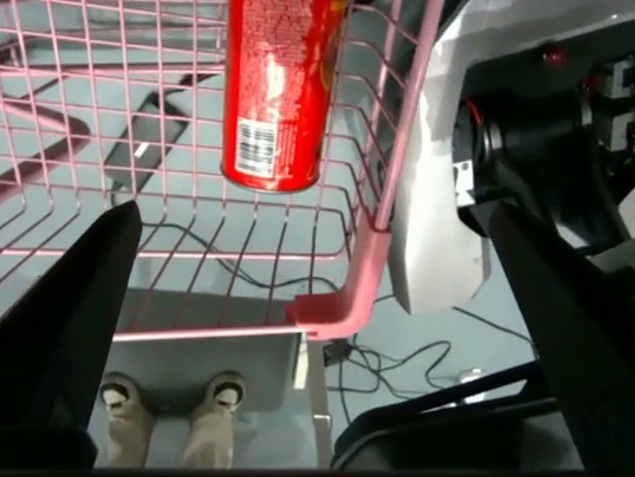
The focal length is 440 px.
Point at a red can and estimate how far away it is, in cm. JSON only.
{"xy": [277, 90], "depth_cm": 23.6}
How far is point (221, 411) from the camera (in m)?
1.28
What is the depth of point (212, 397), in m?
1.29
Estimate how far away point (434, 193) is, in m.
0.77
